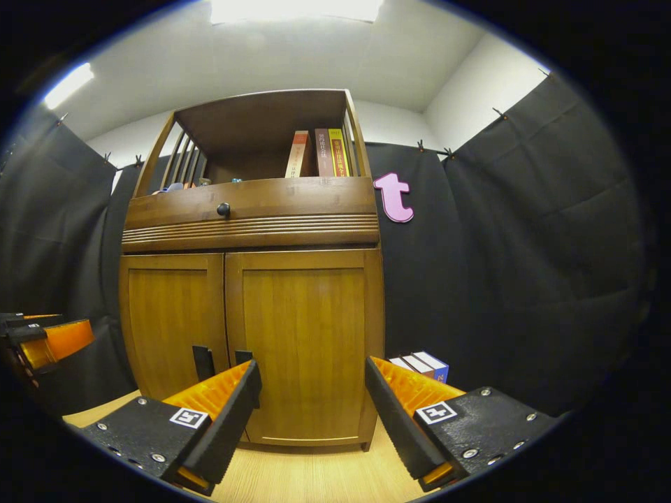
Next: the spot at (379, 117) or the spot at (478, 181), which is closer to the camera?
[A] the spot at (379, 117)
[B] the spot at (478, 181)
[B]
Please estimate how far the spot at (133, 226) lies from the spot at (417, 263).
[A] 0.506 m
[B] 1.050 m
[C] 2.179 m
[D] 0.244 m
[B]
Please identify which of the spot at (417, 263) and the spot at (247, 209) is nearest the camera.
[A] the spot at (417, 263)
[B] the spot at (247, 209)
[B]
Depth to the spot at (451, 277), please.
[A] 0.971 m
[B] 4.522 m
[C] 1.622 m
[D] 2.708 m
[A]
I'd like the distance from the camera to the spot at (133, 226).
[A] 0.084 m
[B] 0.734 m
[C] 0.173 m
[D] 0.357 m
[D]
Range to the spot at (212, 277)?
[A] 0.370 m
[B] 0.198 m
[A]
how far away is the spot at (247, 209) from the spot at (379, 117)
[A] 0.898 m
[B] 1.868 m
[B]
